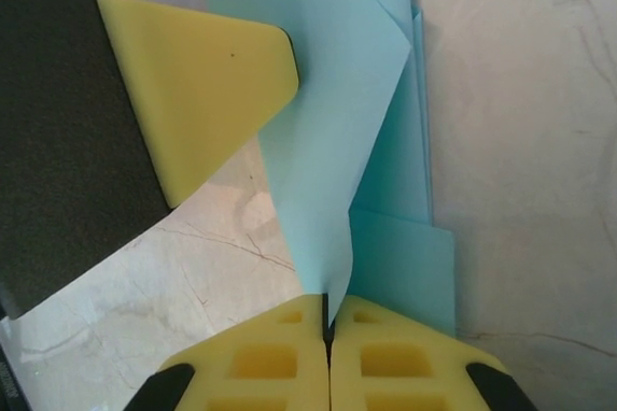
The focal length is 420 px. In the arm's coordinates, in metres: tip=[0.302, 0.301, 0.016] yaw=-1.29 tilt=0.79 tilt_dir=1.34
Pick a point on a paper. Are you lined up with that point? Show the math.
Paper: pixel (327, 59)
Going straight down, the gripper lands at: (346, 308)
Gap right in the picture: about -0.002 m
Gap up in the picture: about 0.056 m
Picture right, in the arm's axes = (cos(yaw), sin(yaw)) = (cos(-1.29), sin(-1.29)) = (0.277, -0.961)
Picture up, in the arm's axes = (-sin(yaw), cos(yaw)) = (0.961, 0.277)
Move = gap right * picture right + gap up * picture up = -0.002 * (0.277, -0.961) + 0.056 * (0.961, 0.277) = (0.053, 0.017) m
New position = tip + move = (0.302, 0.301) + (0.053, 0.017) = (0.355, 0.318) m
Length of the move = sqrt(0.053^2 + 0.017^2) = 0.056 m
Lined up (within 0.02 m)? 0.056 >= 0.02, so no
